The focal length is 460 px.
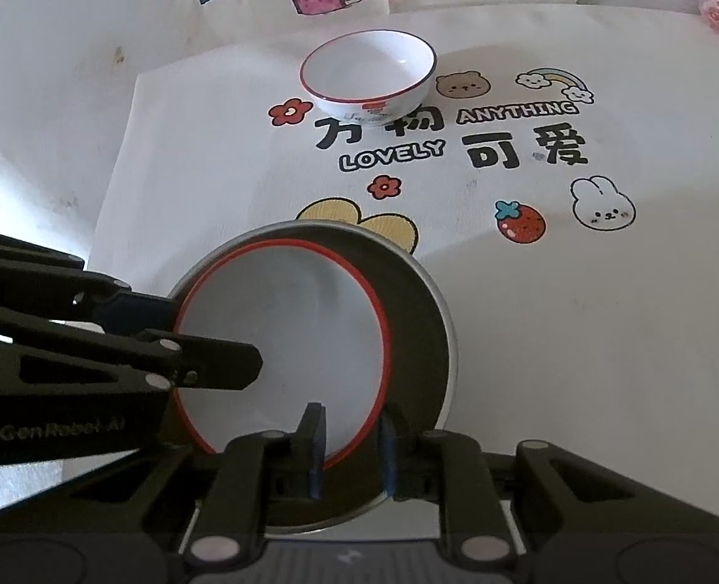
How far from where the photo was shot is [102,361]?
10.5 cm

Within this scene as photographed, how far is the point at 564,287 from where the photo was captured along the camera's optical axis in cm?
21.7

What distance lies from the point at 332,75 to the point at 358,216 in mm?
116

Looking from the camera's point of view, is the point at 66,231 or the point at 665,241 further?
the point at 66,231

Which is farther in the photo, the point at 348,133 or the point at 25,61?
the point at 25,61

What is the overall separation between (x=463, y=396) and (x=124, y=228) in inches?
9.58

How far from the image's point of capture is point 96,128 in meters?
0.44

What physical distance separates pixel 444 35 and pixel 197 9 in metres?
0.22

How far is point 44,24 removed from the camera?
0.31 meters

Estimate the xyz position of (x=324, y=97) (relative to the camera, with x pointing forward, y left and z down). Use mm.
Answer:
(261, 21, -117)

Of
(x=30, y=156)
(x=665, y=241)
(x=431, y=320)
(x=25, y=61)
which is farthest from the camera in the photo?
(x=30, y=156)

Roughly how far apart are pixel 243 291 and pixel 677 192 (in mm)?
257

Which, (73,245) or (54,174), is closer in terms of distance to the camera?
(54,174)

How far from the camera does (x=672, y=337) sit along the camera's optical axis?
193 millimetres

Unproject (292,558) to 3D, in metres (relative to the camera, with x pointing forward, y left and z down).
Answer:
(0.052, 0.009, 0.035)

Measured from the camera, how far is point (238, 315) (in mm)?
167

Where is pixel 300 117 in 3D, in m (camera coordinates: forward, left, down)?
(0.309, 0.041, -0.124)

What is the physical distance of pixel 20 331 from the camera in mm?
95

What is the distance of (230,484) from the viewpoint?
0.07 m

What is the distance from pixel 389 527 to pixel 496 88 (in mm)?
285

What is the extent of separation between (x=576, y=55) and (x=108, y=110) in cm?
46.6

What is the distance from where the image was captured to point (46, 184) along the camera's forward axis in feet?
1.63

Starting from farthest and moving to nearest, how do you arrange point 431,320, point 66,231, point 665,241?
point 66,231 → point 665,241 → point 431,320
